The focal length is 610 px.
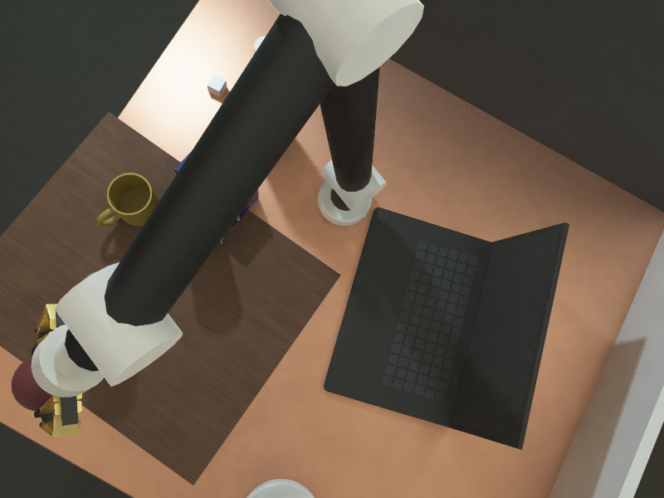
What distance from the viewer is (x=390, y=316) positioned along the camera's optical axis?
1065mm

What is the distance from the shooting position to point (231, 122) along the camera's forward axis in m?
0.41

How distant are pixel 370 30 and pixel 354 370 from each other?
762 mm

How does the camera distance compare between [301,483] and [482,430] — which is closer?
[482,430]

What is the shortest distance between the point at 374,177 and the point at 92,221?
0.50 metres

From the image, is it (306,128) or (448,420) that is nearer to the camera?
(448,420)

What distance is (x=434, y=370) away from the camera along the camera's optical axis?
3.455ft

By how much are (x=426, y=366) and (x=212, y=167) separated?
722 millimetres

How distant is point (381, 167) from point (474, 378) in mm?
409

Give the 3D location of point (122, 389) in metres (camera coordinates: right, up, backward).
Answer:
(-0.345, -0.232, -1.008)

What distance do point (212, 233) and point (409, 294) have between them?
0.67 metres

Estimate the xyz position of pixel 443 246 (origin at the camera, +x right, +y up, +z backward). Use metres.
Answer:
(0.201, 0.005, -1.099)

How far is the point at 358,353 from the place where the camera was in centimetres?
104.7

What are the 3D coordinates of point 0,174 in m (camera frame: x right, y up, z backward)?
(-0.998, 0.224, -1.841)

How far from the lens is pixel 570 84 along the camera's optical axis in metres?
0.98

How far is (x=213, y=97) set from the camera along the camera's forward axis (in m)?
1.12

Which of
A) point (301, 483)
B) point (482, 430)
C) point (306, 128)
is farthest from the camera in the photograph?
point (306, 128)

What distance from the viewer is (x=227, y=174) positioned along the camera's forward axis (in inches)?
16.76

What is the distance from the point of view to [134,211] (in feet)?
3.49

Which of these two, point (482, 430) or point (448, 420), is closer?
point (482, 430)

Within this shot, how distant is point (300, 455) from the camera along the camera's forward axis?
101.6 centimetres

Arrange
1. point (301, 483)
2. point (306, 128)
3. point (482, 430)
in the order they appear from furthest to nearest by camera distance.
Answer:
point (306, 128)
point (301, 483)
point (482, 430)

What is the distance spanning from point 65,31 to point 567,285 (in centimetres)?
170.4
